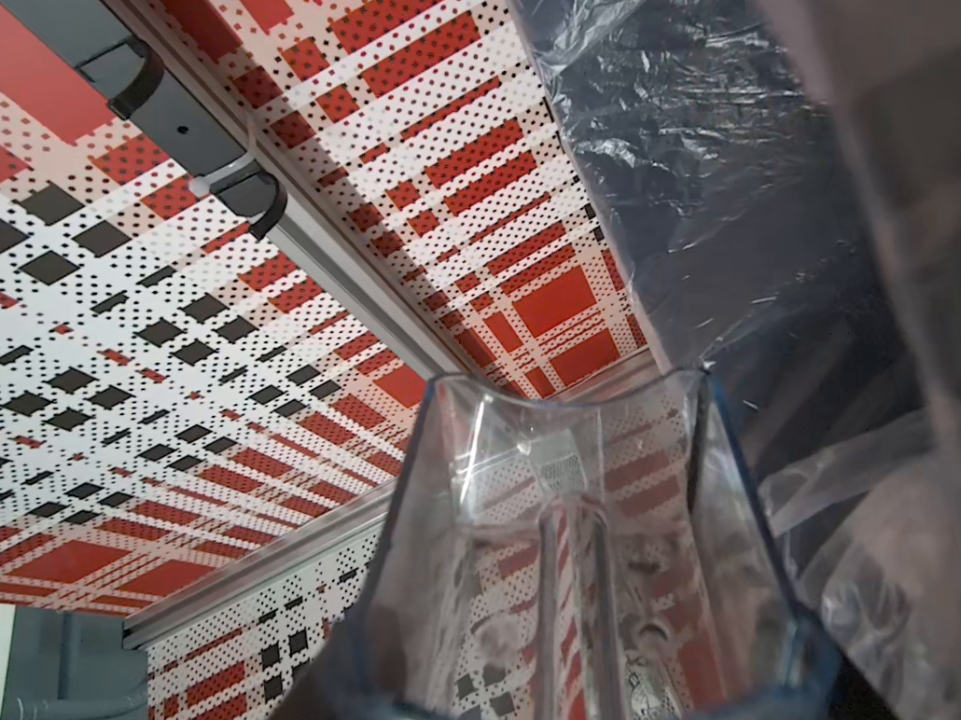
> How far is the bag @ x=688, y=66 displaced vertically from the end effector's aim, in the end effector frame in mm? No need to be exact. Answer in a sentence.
The vertical component of the bag @ x=688, y=66's offset from the gripper axis, in the wrist image, is 55 millimetres up.
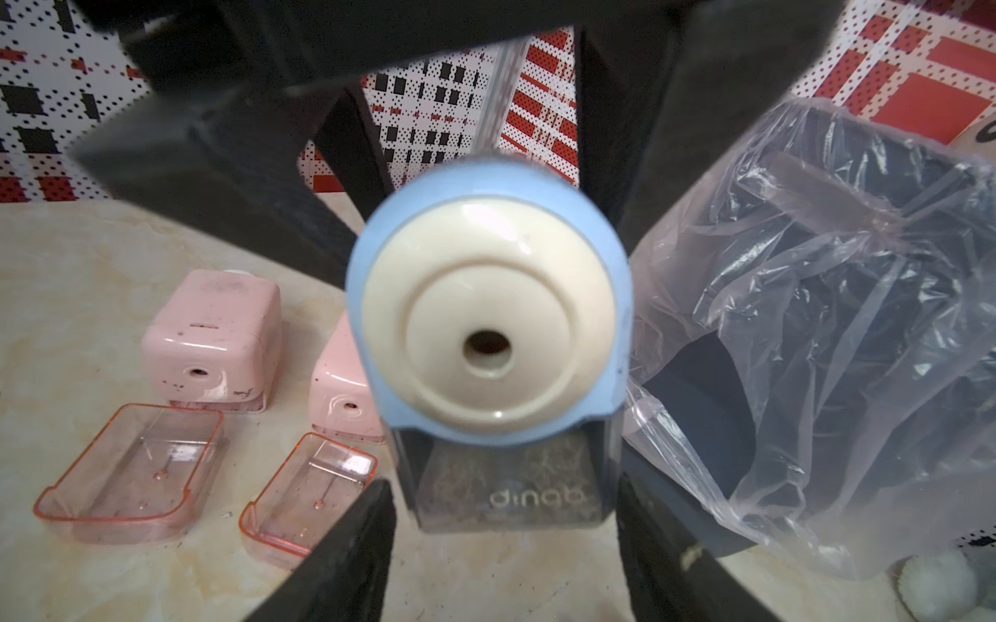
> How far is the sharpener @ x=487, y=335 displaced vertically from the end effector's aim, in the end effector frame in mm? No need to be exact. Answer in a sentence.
The vertical component of the sharpener @ x=487, y=335's offset from the gripper axis, in the wrist image, is 55 millimetres up.
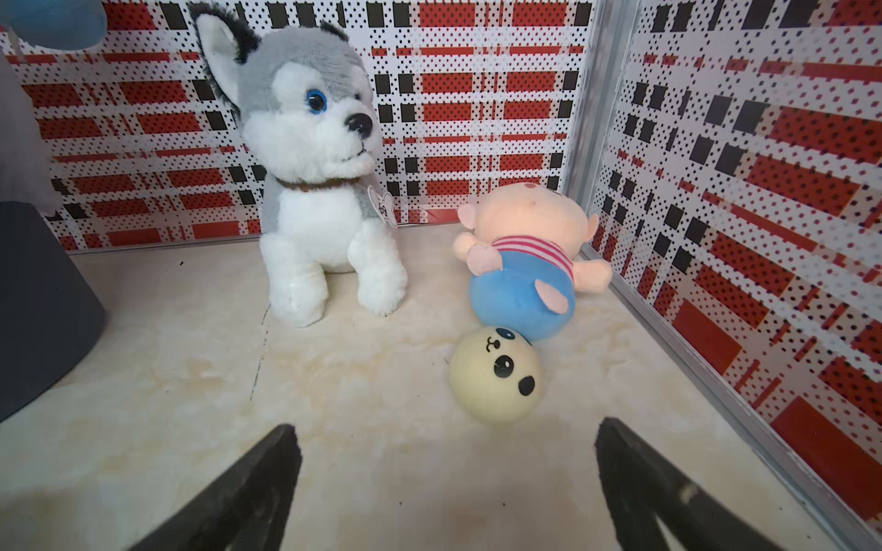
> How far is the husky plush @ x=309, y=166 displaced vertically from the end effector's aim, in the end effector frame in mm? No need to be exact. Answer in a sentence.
The vertical component of the husky plush @ x=309, y=166's offset from the gripper axis, in the wrist image, is 48 millimetres up.
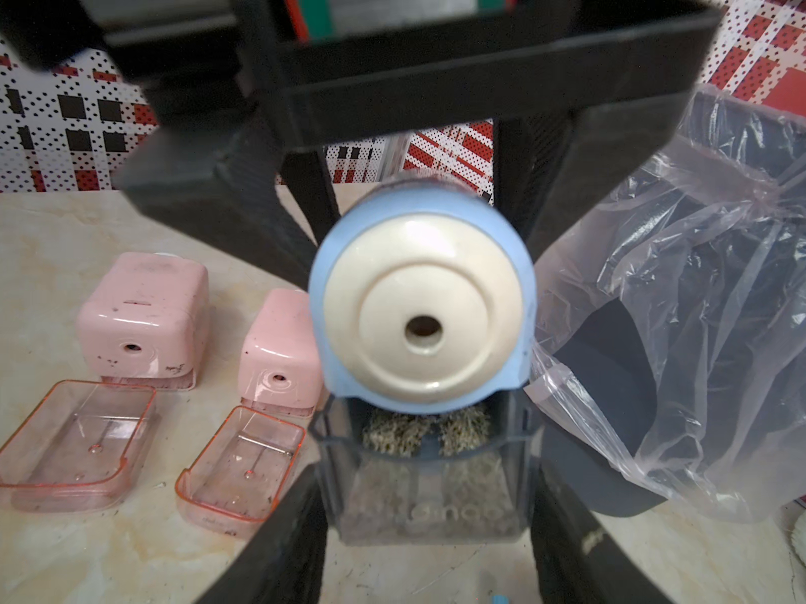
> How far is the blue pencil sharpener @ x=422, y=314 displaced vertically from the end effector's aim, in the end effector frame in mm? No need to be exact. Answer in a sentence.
The vertical component of the blue pencil sharpener @ x=422, y=314's offset from the gripper axis, in the wrist image, is 51 millimetres up.
